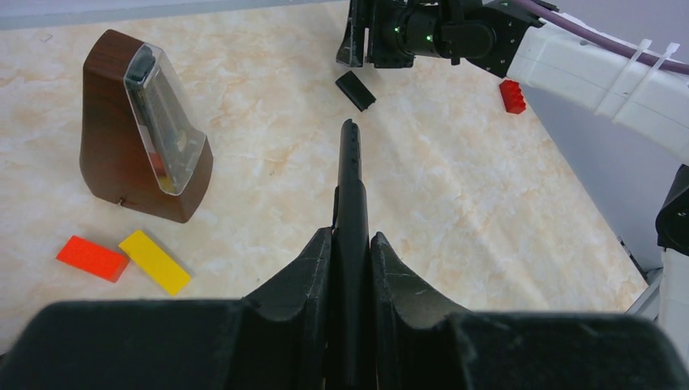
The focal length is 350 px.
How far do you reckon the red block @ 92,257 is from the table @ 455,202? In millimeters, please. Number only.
464
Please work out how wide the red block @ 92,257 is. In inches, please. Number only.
1
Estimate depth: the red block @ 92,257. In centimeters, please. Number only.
33
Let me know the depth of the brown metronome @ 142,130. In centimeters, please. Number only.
26
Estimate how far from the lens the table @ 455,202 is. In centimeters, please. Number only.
55
